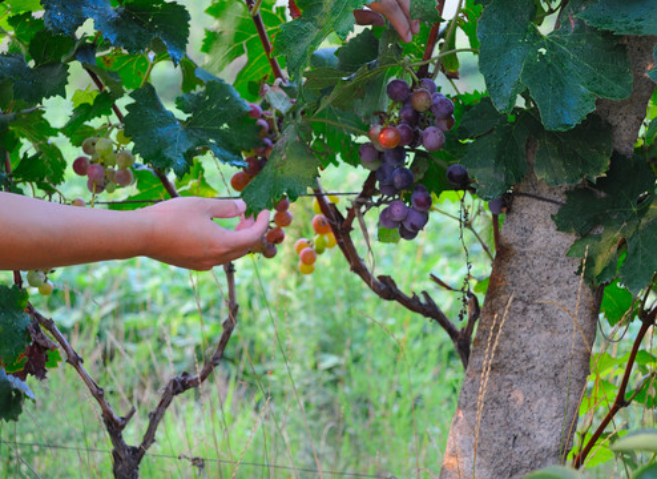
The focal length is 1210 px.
farther of the grape stem @ (386,281) and the bunch of purple grape @ (395,148): grape stem
camera depth of the grape leaf @ (193,132) (m): 1.53
the grape leaf @ (193,132) actual length (m): 0.16
